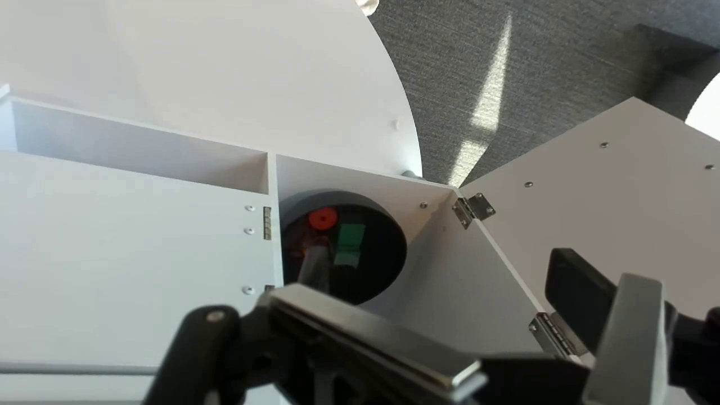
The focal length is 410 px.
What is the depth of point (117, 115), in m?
0.46
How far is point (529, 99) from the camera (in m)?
1.41
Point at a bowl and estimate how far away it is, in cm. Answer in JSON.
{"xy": [388, 253], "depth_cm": 51.9}
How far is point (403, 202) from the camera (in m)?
0.55
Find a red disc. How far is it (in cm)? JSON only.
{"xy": [323, 218], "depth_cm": 51.8}
